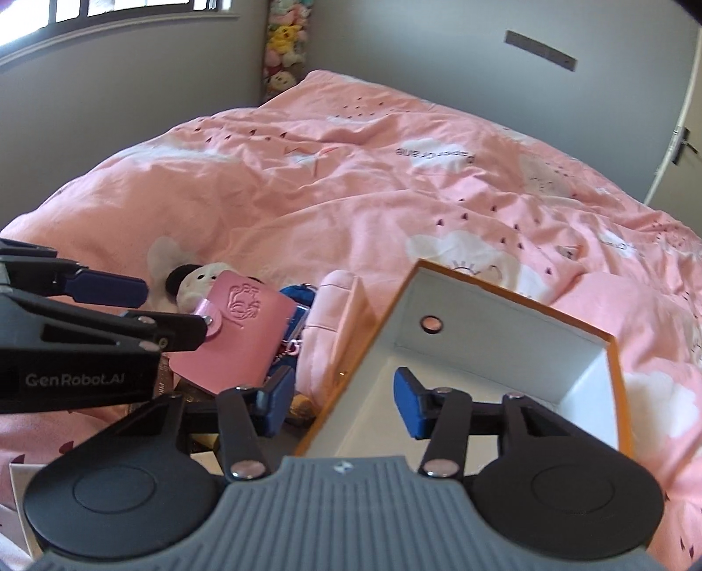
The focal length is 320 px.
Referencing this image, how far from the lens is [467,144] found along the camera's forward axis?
2.117 ft

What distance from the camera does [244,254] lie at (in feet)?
1.246

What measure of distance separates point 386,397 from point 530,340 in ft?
0.503

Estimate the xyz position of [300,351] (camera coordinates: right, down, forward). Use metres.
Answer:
(-0.034, 0.043, 0.256)

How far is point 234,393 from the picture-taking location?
0.298ft

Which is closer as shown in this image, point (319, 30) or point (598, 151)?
point (598, 151)

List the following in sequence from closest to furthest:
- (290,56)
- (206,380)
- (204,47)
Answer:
(206,380) < (204,47) < (290,56)

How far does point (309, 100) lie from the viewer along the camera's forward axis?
2.915 feet

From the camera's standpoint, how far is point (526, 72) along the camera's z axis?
1.304 meters

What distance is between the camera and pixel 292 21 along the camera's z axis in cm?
141.9

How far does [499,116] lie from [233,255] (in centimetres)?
183.2

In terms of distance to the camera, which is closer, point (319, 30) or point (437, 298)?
point (437, 298)

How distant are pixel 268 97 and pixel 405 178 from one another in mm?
1692

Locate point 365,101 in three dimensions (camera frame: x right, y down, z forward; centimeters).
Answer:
(6.9, -62.5, 93.0)

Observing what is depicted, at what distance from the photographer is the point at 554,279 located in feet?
1.394

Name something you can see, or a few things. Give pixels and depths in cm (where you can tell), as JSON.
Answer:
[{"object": "white box", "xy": [18, 488]}, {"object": "wallet", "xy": [239, 338], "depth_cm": 25.3}]

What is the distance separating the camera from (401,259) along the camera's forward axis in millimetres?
412

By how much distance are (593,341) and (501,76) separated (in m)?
1.817
